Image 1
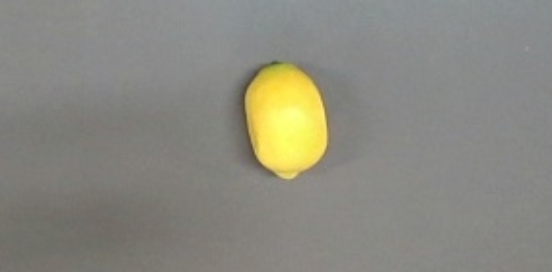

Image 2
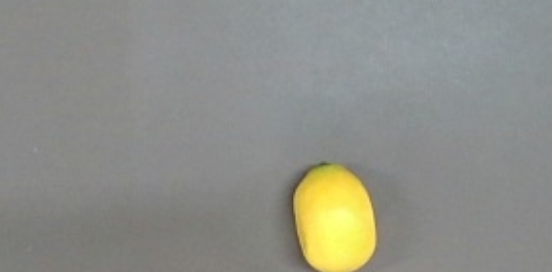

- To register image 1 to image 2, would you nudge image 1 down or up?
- Down.
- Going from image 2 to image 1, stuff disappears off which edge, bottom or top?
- Top.
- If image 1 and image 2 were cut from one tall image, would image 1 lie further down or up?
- Down.
